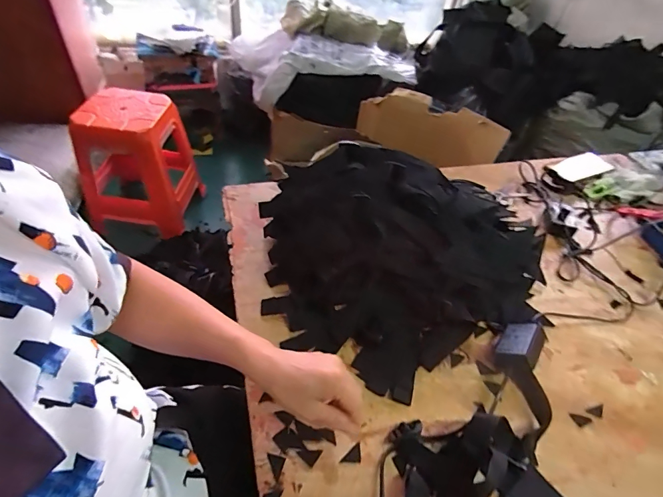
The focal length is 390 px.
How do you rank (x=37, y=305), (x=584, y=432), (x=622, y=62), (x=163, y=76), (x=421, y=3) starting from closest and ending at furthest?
(x=37, y=305) < (x=584, y=432) < (x=622, y=62) < (x=163, y=76) < (x=421, y=3)

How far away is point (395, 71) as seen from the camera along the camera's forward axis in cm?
163.2

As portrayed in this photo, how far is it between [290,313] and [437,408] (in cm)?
22.6

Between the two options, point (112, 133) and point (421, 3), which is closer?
point (112, 133)

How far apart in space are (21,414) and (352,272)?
1.231 ft

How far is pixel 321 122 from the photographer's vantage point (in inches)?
64.84

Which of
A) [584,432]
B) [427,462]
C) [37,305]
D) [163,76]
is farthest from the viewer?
[163,76]

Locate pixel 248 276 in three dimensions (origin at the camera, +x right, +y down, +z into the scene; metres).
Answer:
(-0.126, 0.042, 0.585)

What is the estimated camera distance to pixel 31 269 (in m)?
0.227

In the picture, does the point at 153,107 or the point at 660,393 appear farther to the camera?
the point at 153,107

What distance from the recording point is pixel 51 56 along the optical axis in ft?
4.346

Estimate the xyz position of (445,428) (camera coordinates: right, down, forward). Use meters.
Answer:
(0.138, 0.217, 0.466)

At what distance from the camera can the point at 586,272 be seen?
0.658 metres

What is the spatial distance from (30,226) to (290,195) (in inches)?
16.04

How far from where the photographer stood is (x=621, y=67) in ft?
4.518

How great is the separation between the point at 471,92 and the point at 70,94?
147.6 centimetres

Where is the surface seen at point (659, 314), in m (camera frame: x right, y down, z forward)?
(0.518, 0.105, 0.613)

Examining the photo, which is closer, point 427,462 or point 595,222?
point 427,462

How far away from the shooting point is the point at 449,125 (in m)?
1.281

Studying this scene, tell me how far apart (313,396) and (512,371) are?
286 millimetres

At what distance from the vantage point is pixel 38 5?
4.123 ft

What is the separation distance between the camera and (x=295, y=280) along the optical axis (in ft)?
1.862

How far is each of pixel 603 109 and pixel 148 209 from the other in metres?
1.661
